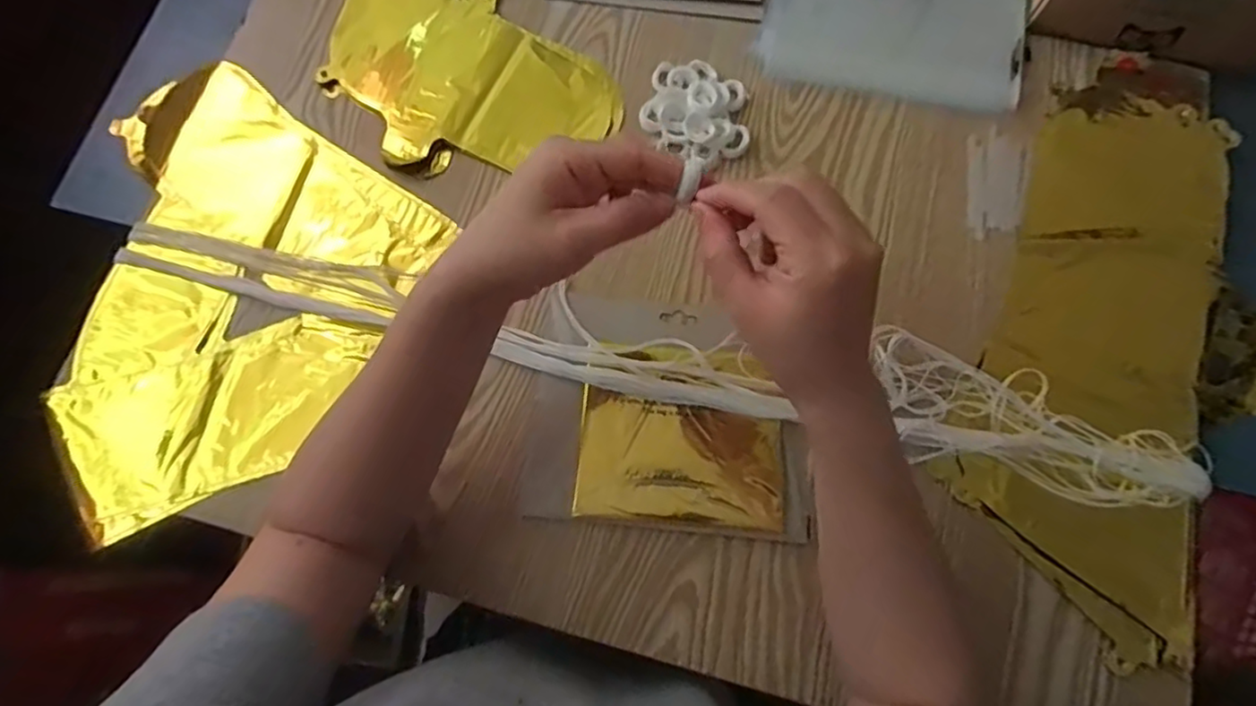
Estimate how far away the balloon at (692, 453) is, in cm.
44.5
